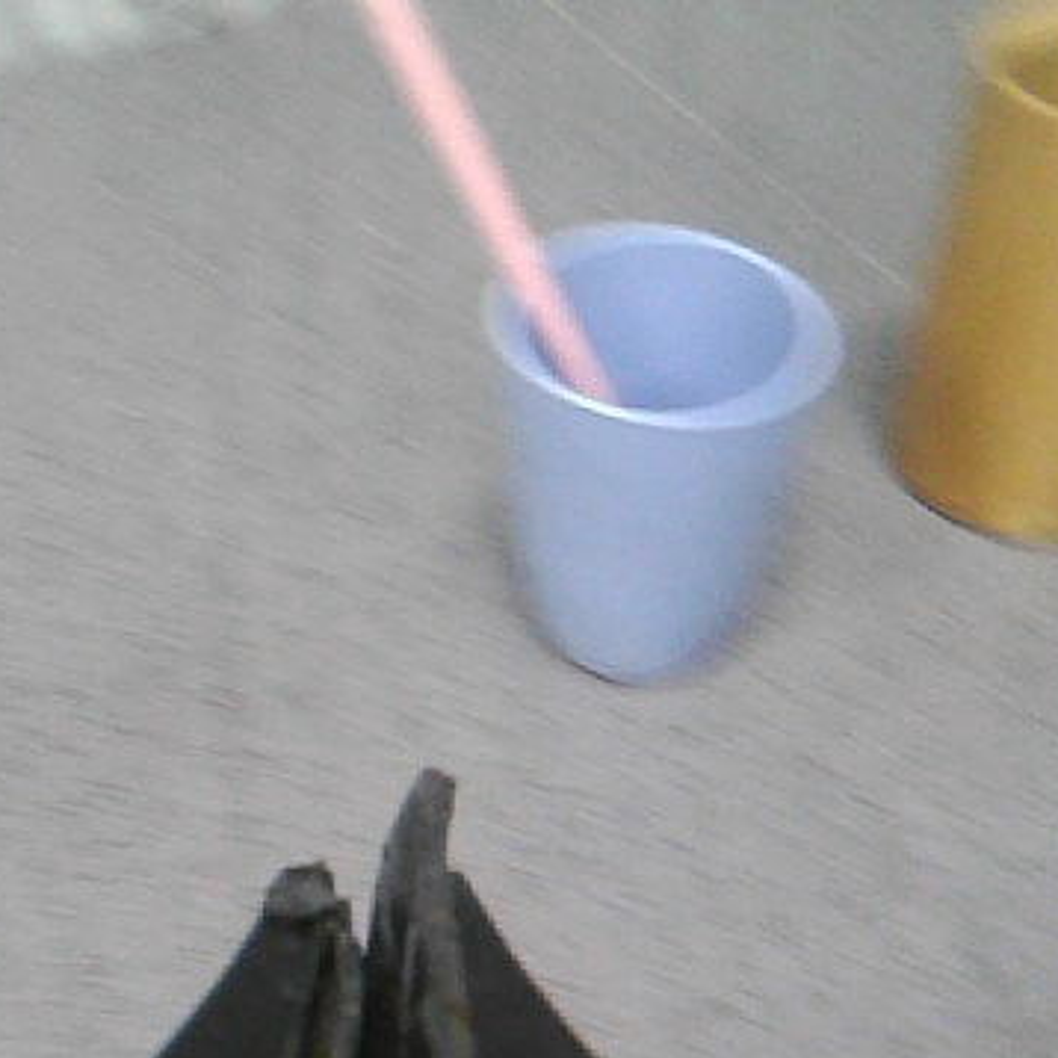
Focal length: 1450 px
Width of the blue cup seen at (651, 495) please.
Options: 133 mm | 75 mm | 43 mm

75 mm

